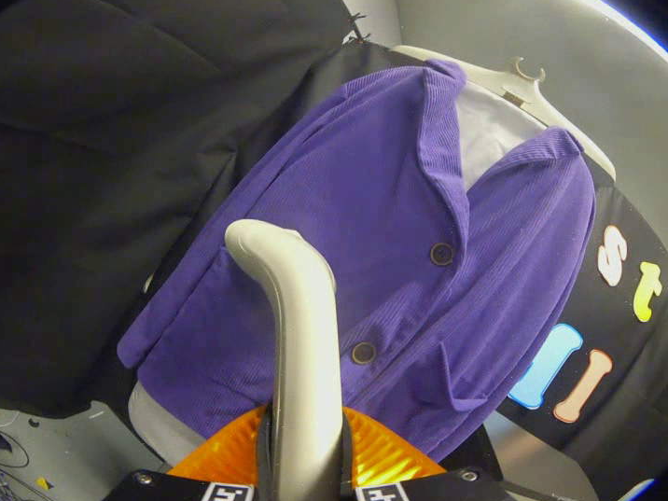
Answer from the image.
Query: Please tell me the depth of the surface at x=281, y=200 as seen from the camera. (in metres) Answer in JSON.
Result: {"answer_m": 0.283}
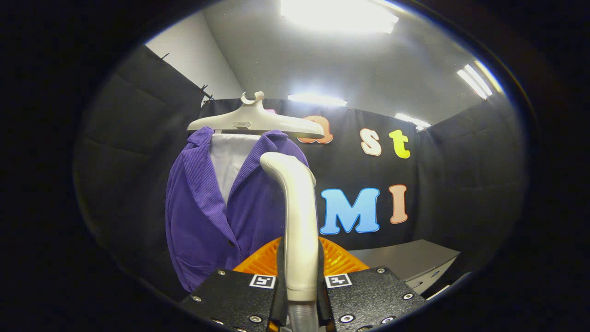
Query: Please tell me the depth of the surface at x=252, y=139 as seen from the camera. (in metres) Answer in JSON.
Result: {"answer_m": 0.309}
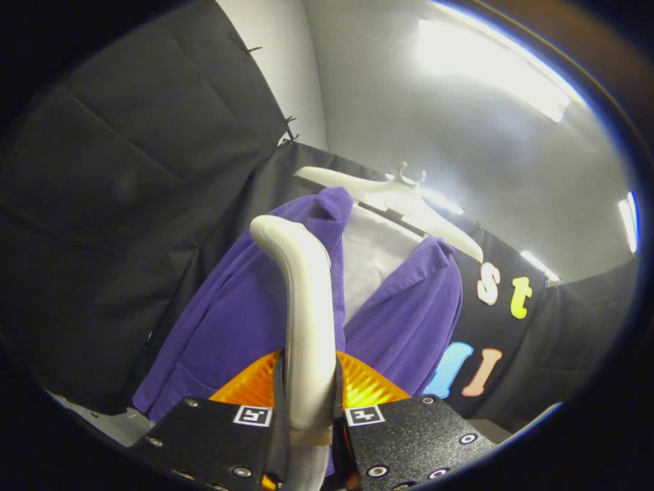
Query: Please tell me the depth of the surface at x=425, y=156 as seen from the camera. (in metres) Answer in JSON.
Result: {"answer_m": 2.520}
